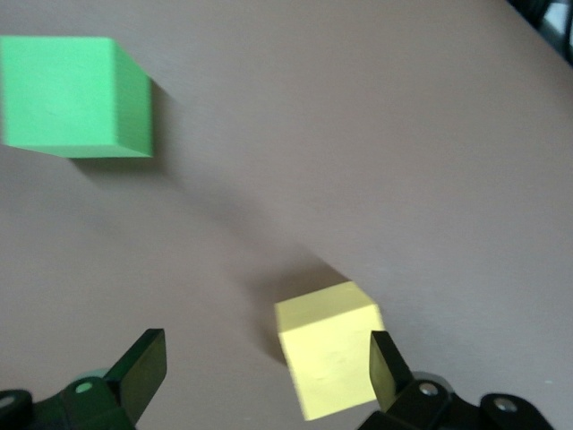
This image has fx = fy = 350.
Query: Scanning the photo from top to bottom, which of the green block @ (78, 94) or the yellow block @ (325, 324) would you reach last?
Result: the yellow block
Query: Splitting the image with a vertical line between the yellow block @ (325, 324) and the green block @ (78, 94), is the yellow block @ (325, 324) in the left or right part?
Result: right
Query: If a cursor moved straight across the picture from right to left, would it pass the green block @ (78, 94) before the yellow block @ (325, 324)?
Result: no
